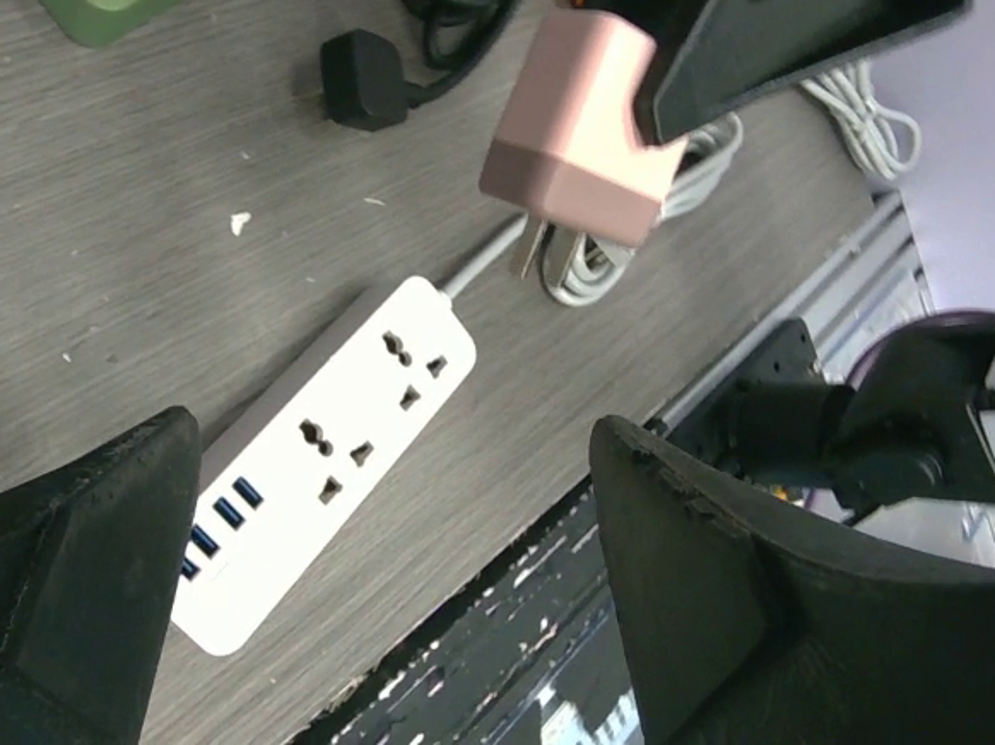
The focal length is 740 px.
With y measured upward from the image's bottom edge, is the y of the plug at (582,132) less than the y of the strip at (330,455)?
no

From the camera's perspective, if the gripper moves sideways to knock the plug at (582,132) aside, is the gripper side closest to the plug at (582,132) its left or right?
right

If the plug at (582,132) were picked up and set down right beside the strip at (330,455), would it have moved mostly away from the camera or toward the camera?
away from the camera

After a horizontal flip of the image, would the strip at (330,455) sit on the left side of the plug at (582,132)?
no

